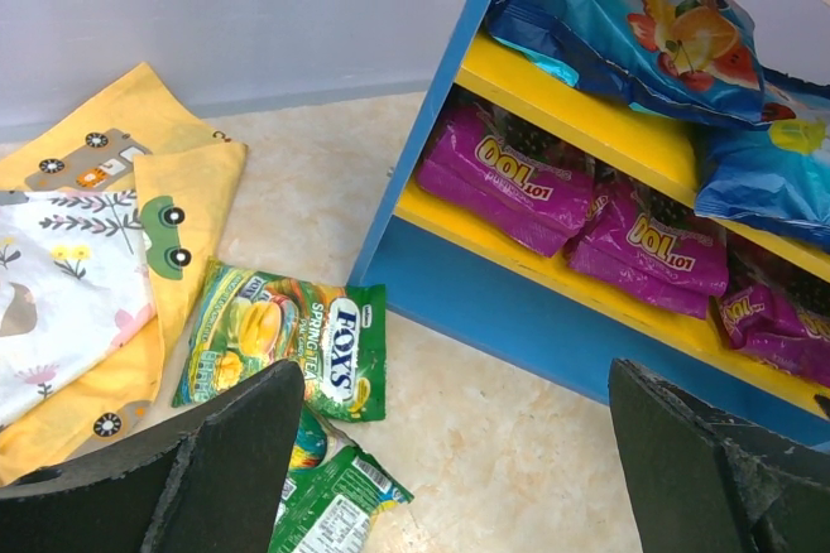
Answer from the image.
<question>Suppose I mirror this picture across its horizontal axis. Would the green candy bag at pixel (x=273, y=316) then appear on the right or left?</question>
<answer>Left</answer>
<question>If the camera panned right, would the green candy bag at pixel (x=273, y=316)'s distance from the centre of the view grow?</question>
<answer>Yes</answer>
